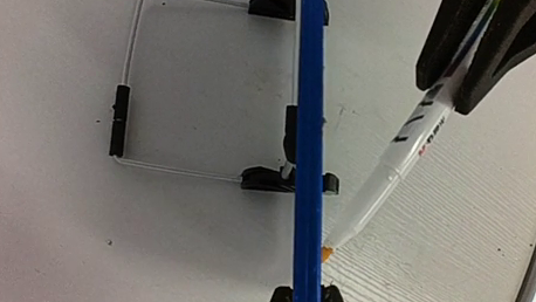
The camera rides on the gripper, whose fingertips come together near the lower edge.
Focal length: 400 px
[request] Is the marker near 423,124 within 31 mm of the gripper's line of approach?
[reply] nope
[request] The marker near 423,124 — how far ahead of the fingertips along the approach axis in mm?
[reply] 43 mm
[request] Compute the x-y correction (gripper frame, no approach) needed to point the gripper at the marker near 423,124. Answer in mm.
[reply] 34 mm right, then 28 mm up
